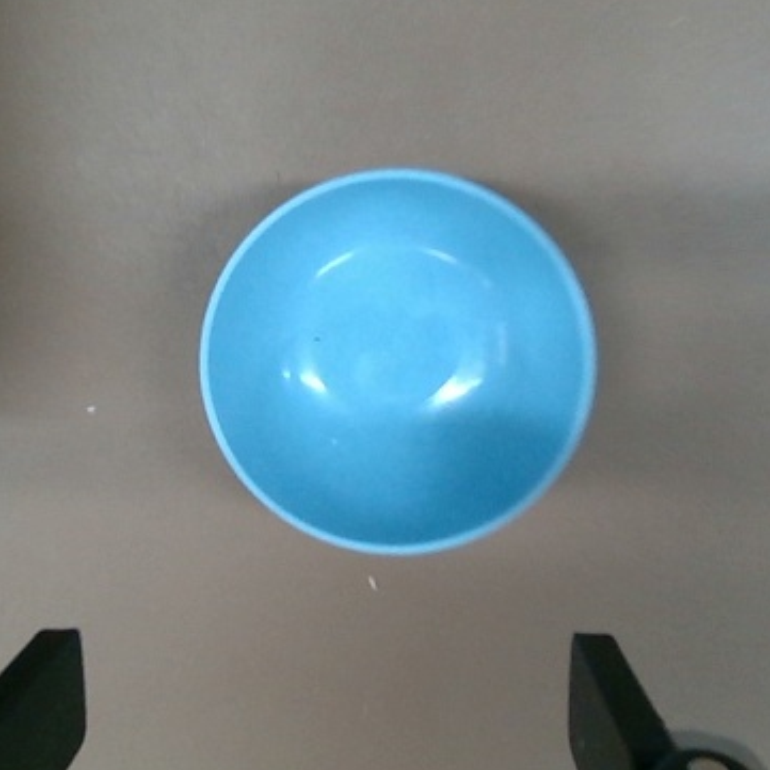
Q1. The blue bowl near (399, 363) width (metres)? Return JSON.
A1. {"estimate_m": 0.139}

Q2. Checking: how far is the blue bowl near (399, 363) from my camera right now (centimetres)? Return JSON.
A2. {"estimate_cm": 32.8}

